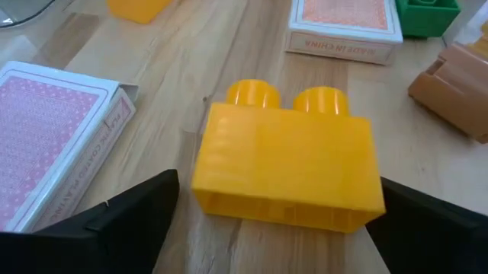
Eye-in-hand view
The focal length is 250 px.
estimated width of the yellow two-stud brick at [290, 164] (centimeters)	6.1
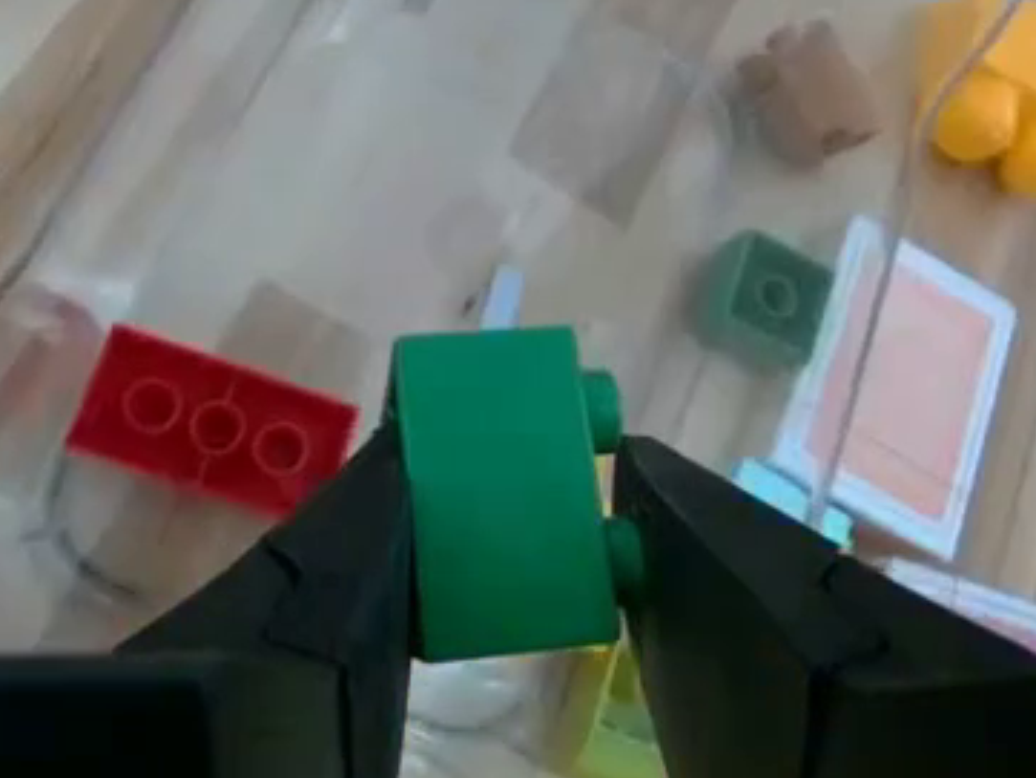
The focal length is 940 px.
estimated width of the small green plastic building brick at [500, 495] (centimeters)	1.8
